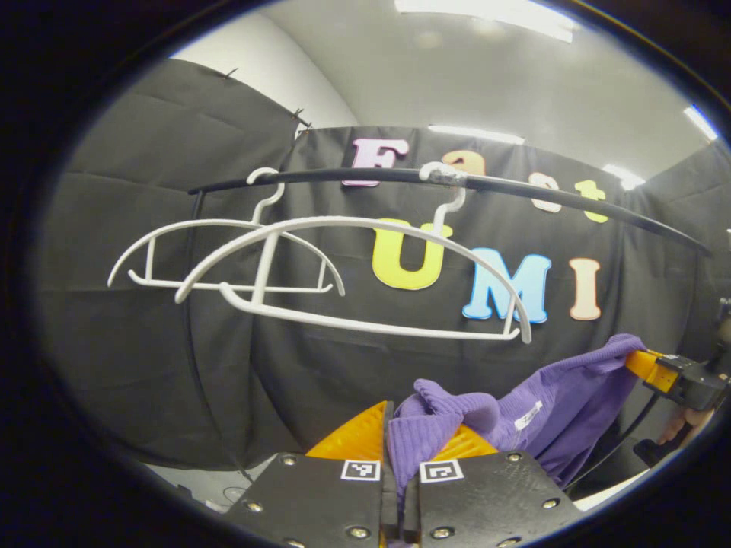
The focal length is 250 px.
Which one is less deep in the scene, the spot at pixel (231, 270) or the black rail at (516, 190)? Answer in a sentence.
Looking at the spot at pixel (231, 270) and the black rail at (516, 190), what sits nearer the lens is the black rail at (516, 190).
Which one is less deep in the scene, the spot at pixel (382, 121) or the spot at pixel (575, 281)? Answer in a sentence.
Looking at the spot at pixel (382, 121) and the spot at pixel (575, 281), what sits nearer the lens is the spot at pixel (575, 281).
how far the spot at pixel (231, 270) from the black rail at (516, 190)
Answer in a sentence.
Between the spot at pixel (231, 270) and the black rail at (516, 190), the distance is 104.7cm.
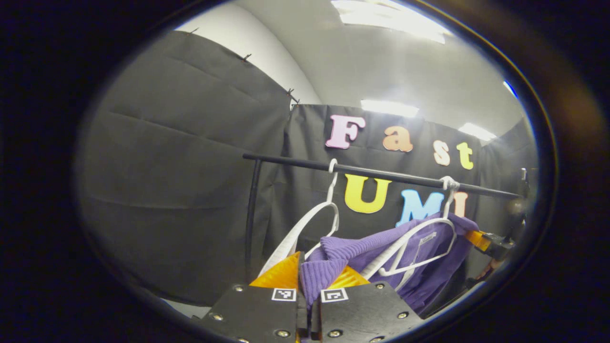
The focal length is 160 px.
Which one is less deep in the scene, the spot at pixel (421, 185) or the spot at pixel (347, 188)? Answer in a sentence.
Looking at the spot at pixel (421, 185) and the spot at pixel (347, 188), what sits nearer the lens is the spot at pixel (421, 185).
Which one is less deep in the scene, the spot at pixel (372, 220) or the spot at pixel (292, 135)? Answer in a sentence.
Looking at the spot at pixel (372, 220) and the spot at pixel (292, 135), what sits nearer the lens is the spot at pixel (372, 220).
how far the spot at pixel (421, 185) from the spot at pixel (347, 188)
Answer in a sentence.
Between the spot at pixel (421, 185) and the spot at pixel (347, 188), the distance is 78.7cm.
